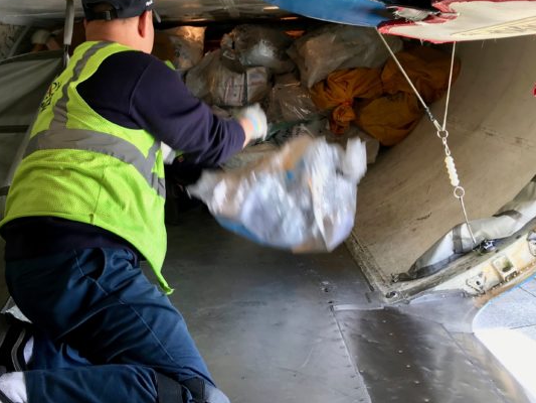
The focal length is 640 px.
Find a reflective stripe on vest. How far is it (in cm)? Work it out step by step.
Location: (93, 137)
Edge pixels: (54, 105), (163, 185)
Apparent size = √((163 − 54)² + (185 − 105)²) = 135 px
Actual size ≈ 37.3 cm
Distance from the camera = focal length × actual size / apparent size = 640 × 37.3 / 135 = 176.8 cm
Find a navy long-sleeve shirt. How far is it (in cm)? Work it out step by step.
Location: (148, 112)
Edge pixels: (19, 257), (184, 84)
Apparent size = √((184 − 19)² + (257 − 84)²) = 239 px
Actual size ≈ 66.0 cm
Distance from the camera = focal length × actual size / apparent size = 640 × 66.0 / 239 = 176.7 cm
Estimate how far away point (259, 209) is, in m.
2.217
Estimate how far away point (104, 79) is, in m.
1.744
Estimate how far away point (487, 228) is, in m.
2.582
